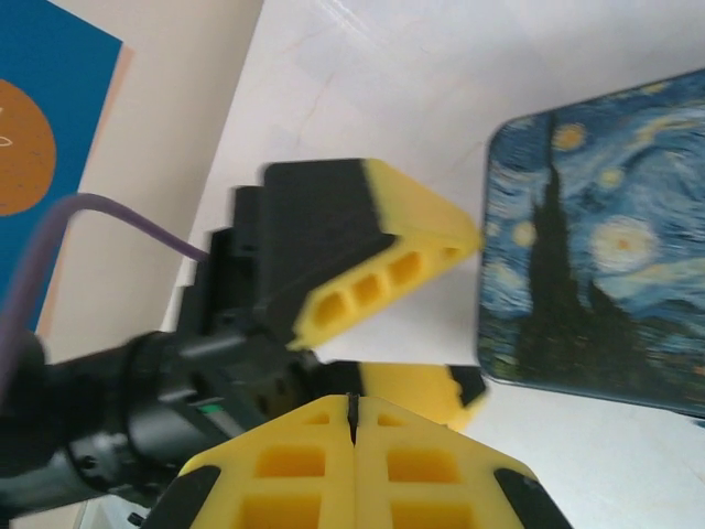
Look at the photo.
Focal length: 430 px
How far apart are the surface at (213, 434) and the surface at (582, 424) in real space, point to point (cm)? Roughly is fine. Digits only.
=> 20
From the camera, how far is the surface at (338, 225) (cm)? Roughly is fine. Digits only.
=> 11
How far into the scene is the surface at (582, 424), counting from the camera (cm)? Roughly is fine. Digits only.
=> 23
In terms of distance to the camera, which is greater: the surface at (678, 317) or the surface at (565, 348)?
=> surface at (565, 348)
